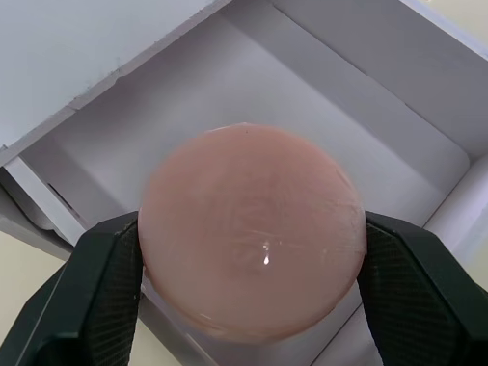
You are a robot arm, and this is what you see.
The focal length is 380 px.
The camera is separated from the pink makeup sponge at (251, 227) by 8.6 centimetres.
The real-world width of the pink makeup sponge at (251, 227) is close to 5.4 centimetres.
